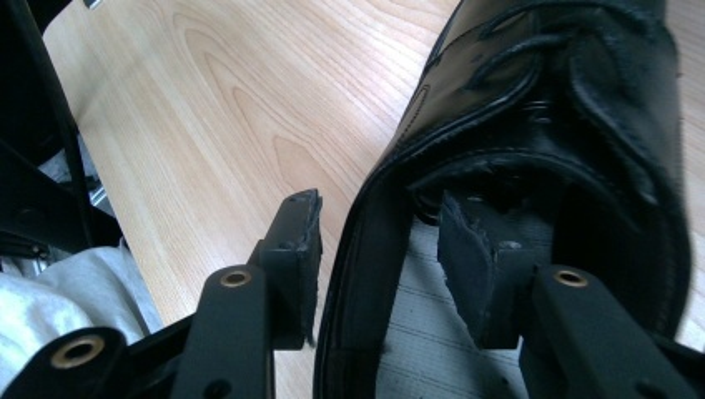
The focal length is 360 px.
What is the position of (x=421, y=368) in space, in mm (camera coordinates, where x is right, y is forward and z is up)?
(32, 162, -76)

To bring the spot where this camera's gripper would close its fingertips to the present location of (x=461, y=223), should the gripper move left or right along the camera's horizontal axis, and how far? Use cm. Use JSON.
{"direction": "right", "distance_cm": 1.8}

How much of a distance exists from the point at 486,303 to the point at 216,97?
0.245 m

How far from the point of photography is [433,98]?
0.088 metres

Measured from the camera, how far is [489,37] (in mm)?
91

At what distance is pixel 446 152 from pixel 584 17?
0.041 meters

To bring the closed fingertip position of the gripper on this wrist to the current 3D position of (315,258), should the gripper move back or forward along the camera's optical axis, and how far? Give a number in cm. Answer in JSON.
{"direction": "back", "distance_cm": 2.4}

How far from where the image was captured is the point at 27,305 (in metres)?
0.222

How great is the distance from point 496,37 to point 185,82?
25.7 cm

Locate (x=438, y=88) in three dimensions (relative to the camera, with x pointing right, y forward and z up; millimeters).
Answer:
(22, 90, 28)

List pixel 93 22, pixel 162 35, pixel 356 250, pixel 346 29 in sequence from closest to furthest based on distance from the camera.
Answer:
1. pixel 356 250
2. pixel 346 29
3. pixel 162 35
4. pixel 93 22

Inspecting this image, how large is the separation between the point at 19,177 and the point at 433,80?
0.411 metres

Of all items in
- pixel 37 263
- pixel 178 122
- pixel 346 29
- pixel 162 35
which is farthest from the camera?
pixel 37 263

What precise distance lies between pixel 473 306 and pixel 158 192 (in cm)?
23.9

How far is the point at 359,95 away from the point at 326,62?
38 mm

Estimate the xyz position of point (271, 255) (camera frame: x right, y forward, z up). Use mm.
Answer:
(-17, 76, -12)

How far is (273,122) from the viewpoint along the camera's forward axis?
0.238 metres

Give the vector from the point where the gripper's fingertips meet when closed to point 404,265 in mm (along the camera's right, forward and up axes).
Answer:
(17, 64, -24)

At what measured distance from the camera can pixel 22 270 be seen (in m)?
1.164

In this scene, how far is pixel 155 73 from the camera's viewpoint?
295 millimetres

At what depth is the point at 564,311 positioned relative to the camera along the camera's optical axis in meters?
0.060

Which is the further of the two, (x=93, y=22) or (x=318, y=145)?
(x=93, y=22)

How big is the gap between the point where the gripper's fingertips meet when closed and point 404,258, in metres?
0.069

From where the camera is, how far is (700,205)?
0.493 ft

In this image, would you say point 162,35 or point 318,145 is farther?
point 162,35

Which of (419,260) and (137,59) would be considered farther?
(137,59)

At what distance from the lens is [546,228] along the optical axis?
155 mm
